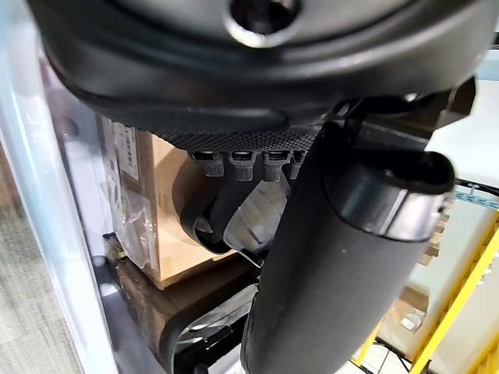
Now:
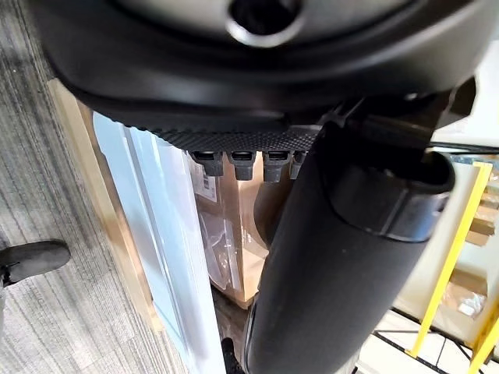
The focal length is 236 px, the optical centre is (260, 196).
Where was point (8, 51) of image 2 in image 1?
out of view
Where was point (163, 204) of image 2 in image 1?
[42, 171]
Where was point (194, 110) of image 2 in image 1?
on the gripper
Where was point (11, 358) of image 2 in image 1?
out of view
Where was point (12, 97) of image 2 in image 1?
out of view
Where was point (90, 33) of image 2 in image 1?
on the gripper
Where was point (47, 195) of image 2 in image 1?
out of view
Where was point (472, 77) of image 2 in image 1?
on the gripper
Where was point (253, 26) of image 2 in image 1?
on the gripper
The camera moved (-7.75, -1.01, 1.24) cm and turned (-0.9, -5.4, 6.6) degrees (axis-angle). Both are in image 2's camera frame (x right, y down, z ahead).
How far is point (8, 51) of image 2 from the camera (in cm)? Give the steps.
Match in image 1: out of view, so can't triangulate
Depth by eye ~ 40.1 cm
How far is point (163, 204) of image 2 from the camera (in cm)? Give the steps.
Match in image 1: (42, 171)
Lens distortion: small
Corrected for the turn = (42, 171) rotated by (0.9, 5.4, -6.6) degrees = (78, 191)
Parallax in x = 78 - 163 = -85 px
Pixels from centre = 78 - 260 = -182 px
Depth = (focal length * move right - pixels from centre * move ahead) / parallax = (236 * (-7.75) - (-182) * 1.24) / (-85) = (-1829 - (-225.68)) / (-85) = -1603.32 / (-85) = 18.9 cm
